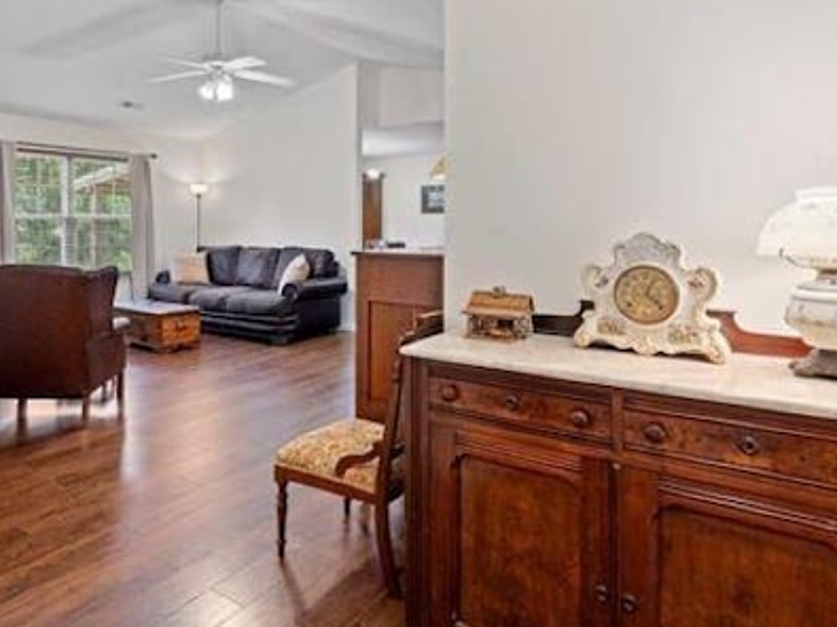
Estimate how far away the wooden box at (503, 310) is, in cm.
195.7
